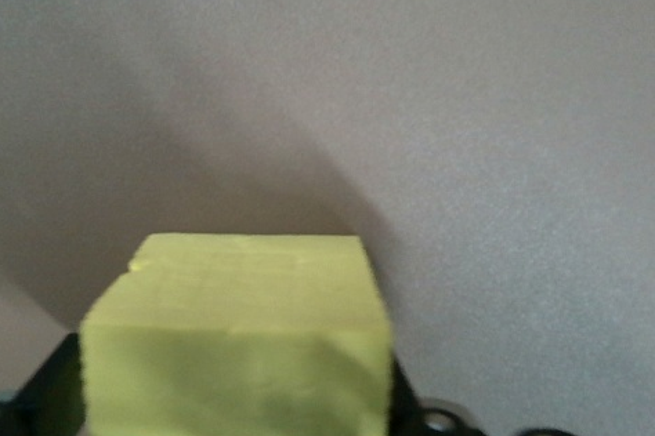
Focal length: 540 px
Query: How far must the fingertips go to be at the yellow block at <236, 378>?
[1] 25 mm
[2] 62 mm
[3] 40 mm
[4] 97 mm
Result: 2
